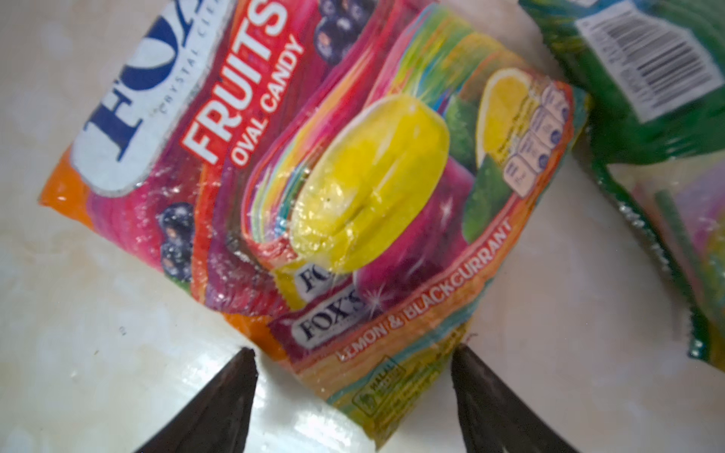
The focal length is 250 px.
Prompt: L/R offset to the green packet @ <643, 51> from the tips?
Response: Looks like 8.5 cm to the right.

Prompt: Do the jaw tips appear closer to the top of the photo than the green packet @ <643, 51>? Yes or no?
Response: No.

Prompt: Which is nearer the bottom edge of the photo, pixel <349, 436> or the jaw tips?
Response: Pixel <349, 436> is nearer the bottom of the photo than the jaw tips.

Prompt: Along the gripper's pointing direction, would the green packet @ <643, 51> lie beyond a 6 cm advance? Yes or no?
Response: No.

